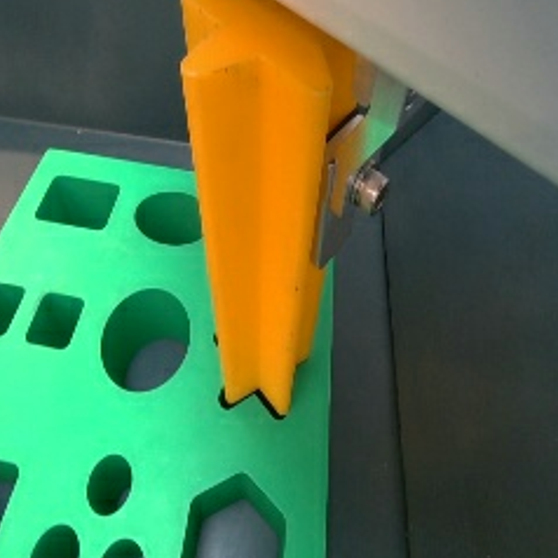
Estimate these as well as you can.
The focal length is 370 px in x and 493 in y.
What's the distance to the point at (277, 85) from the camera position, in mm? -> 89 mm
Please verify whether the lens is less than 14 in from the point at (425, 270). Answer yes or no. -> Yes
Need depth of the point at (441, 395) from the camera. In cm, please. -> 23.8 cm
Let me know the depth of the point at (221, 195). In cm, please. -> 10.7 cm
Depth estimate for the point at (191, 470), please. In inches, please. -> 7.4 in
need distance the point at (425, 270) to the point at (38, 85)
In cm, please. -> 37.9 cm
